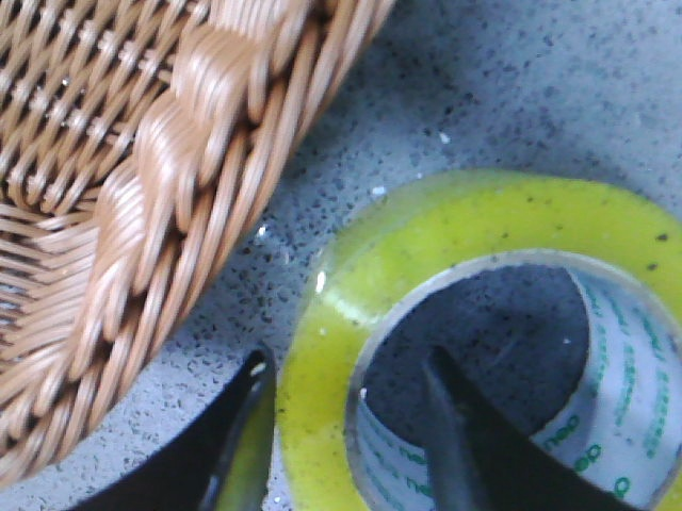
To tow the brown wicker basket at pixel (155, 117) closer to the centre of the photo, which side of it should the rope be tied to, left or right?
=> right
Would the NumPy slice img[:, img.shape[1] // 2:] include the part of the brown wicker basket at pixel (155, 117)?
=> no
